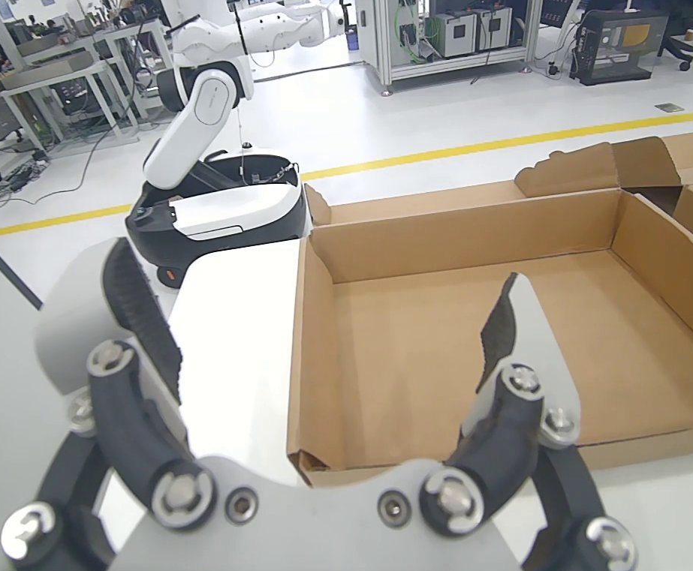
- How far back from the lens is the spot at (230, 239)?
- 1.3 metres.
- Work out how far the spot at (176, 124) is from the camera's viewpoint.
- 1.2 metres.
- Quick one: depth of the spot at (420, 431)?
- 0.3 metres.
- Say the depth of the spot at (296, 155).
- 2.3 metres.
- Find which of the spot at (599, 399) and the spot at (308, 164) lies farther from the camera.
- The spot at (308, 164).
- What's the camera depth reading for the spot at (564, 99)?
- 2.3 metres.
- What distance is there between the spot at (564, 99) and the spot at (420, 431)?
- 2.8 metres.
